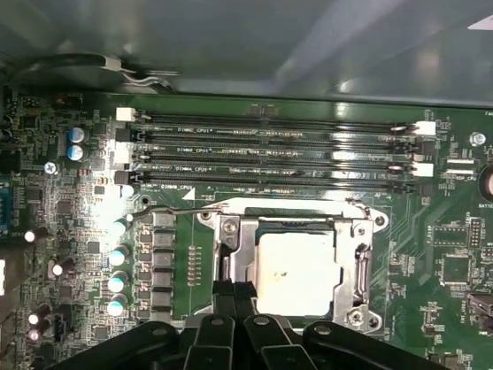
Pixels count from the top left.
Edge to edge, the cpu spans 0.045 m.
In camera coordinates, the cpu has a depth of 0.182 m.
